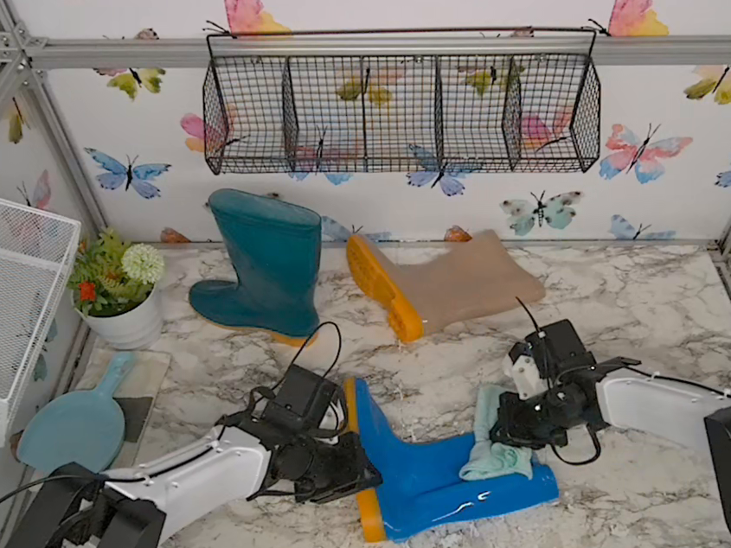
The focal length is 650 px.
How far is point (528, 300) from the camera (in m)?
1.143
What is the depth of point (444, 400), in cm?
102.8
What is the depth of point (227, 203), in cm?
93.8
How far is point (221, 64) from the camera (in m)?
0.947
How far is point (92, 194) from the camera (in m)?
1.158
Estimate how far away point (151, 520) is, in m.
0.463
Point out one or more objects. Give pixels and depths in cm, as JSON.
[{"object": "potted plant white pot", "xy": [136, 325], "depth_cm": 102.0}, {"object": "beige rubber boot", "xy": [482, 272], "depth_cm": 118.1}]
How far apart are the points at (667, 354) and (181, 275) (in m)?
0.856
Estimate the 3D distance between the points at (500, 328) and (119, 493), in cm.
74.6
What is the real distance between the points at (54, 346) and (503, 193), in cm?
83.0
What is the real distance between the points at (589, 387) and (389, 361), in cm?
42.3
